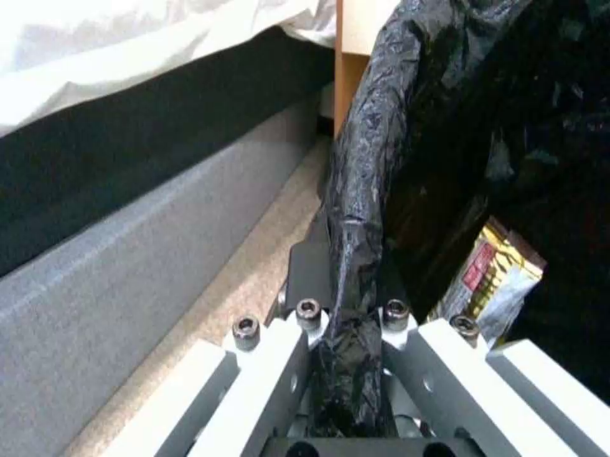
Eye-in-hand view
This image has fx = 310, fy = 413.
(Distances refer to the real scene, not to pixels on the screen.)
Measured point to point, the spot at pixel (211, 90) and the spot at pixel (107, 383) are 354 mm apart.
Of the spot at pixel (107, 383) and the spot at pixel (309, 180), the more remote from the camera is the spot at pixel (309, 180).
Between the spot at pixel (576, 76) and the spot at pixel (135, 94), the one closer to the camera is the spot at pixel (576, 76).
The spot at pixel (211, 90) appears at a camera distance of 479 mm.
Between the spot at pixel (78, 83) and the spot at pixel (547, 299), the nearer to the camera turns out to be the spot at pixel (547, 299).
